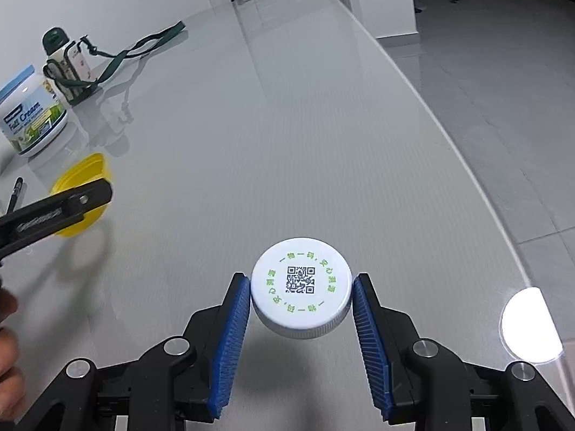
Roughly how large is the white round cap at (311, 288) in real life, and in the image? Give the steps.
Real span ≈ 3.6 cm
Opposite edges: (251, 288), (352, 288)
Span in the image = 352 - 251 = 101 px
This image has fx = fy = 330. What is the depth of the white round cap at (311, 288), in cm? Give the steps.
Depth = focal length · real span / span in the image = 330 · 3.6 / 101 = 11.8 cm
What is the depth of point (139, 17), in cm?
147.6
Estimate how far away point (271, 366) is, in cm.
16.5
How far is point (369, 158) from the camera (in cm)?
25.2
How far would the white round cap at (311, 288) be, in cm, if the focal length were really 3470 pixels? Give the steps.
Depth = focal length · real span / span in the image = 3470 · 3.6 / 101 = 123.7 cm
